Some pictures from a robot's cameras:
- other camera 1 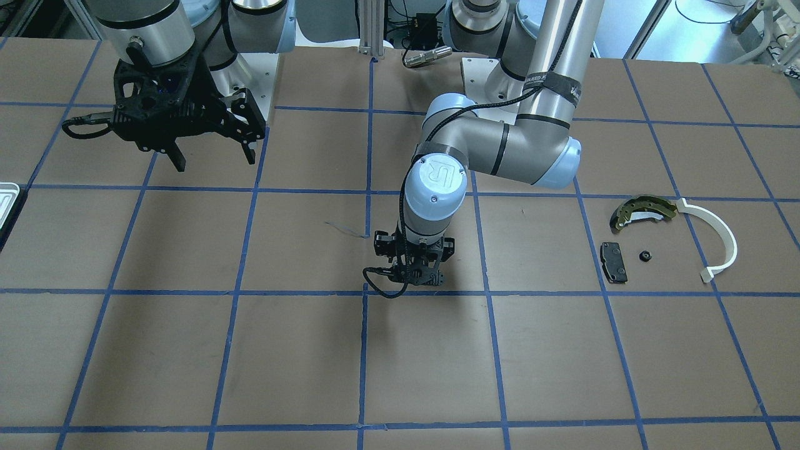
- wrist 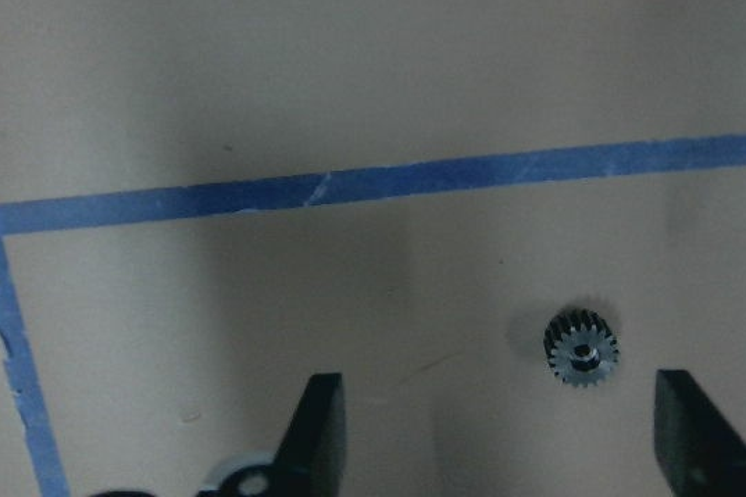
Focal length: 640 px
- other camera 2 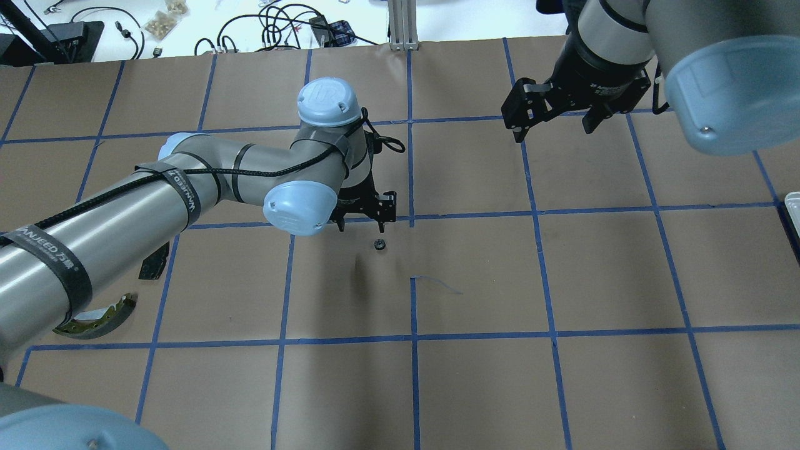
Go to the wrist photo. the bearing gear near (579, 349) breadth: 0.023 metres.
